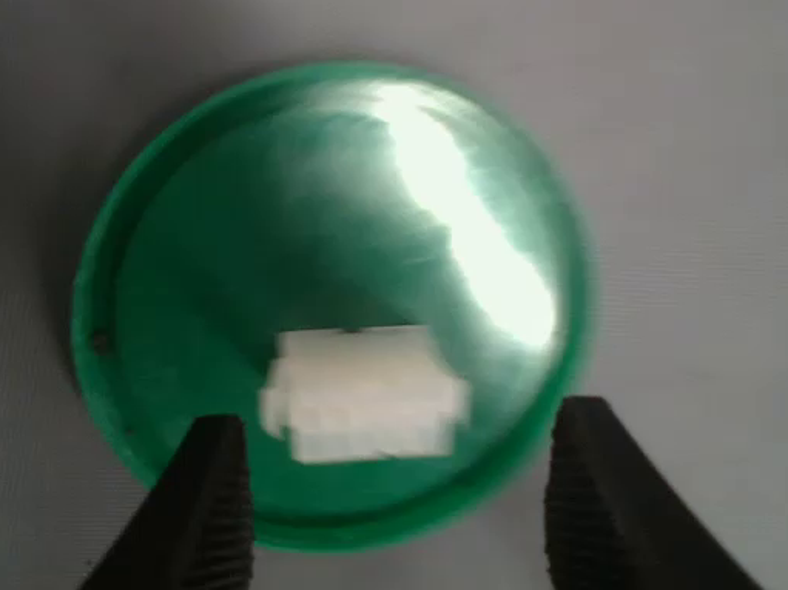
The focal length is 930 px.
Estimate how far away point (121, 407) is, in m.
0.165
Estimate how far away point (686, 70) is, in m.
0.162
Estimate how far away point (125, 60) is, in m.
0.151
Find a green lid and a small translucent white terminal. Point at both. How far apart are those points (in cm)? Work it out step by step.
Green lid: pixel (330, 196), depth ≈ 15.9 cm
Small translucent white terminal: pixel (372, 393), depth ≈ 14.9 cm
Offset across the image ≈ 3.2 cm
Depth offset = 15.9 − 14.9 = 1.0 cm
Straight-line distance = √(offset across the image² + depth offset²) = √(3.2² + 1.0²) = 3.4 cm
